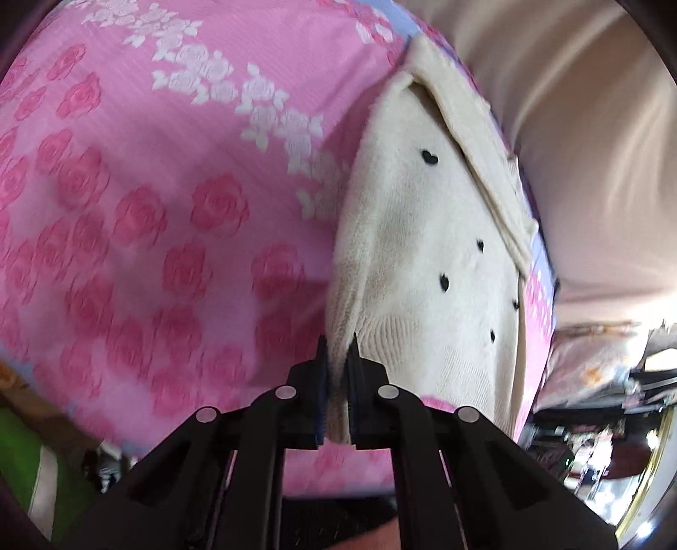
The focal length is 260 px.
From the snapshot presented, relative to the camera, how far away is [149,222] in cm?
11.0

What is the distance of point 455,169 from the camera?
0.920ft

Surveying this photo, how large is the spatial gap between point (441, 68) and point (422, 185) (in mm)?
270

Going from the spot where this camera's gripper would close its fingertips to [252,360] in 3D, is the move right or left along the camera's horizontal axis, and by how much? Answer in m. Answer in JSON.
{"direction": "left", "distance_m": 0.048}

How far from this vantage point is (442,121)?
0.279m

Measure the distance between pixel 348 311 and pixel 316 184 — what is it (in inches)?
3.66

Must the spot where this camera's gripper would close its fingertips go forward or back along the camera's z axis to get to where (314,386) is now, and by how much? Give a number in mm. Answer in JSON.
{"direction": "back", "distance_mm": 47}

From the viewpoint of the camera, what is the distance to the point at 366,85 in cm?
20.4

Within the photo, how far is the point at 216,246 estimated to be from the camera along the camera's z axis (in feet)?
0.431

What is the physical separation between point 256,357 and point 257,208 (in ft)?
0.286

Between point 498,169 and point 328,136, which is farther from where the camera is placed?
point 498,169

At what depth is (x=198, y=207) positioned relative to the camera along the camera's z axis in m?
0.127

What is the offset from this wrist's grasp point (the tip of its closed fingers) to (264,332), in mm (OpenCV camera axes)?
(-42, -3, 14)

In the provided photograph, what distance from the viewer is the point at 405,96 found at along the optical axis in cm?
23.7

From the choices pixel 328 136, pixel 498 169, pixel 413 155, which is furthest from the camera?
pixel 498 169

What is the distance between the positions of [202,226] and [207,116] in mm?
77

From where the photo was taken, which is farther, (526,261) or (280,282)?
(526,261)

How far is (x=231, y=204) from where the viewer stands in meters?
0.138

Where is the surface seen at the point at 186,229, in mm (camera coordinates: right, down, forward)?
(-80, -26, 122)

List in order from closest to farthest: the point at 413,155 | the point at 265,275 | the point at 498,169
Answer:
the point at 265,275 < the point at 413,155 < the point at 498,169

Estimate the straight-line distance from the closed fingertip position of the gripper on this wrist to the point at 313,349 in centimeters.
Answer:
3.7

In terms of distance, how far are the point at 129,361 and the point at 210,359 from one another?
0.153 feet

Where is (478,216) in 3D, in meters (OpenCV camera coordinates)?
(0.191, -0.082, 0.310)

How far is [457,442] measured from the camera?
0.196ft

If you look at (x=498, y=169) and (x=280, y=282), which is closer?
(x=280, y=282)

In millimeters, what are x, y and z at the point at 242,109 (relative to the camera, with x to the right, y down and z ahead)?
(-65, -115, 145)
